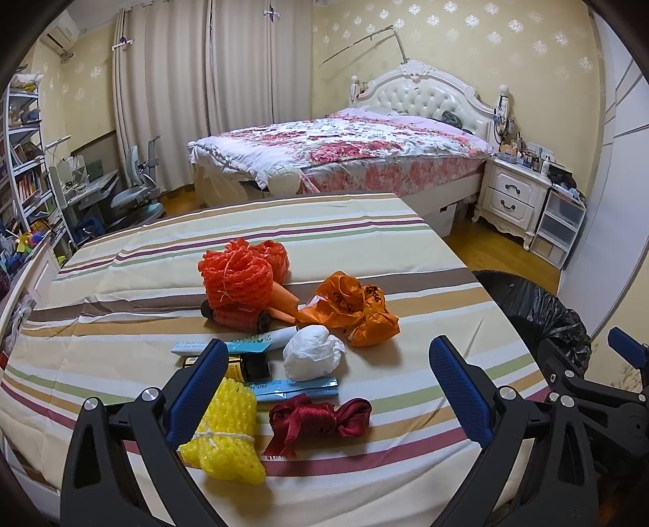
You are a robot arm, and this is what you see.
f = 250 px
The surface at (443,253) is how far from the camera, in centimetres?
30.7
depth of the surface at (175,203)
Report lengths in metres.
2.269
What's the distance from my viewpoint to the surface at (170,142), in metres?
2.056
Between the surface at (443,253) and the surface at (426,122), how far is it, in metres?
1.877
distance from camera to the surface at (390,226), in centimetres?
36.3
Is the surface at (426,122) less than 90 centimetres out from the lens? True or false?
False.
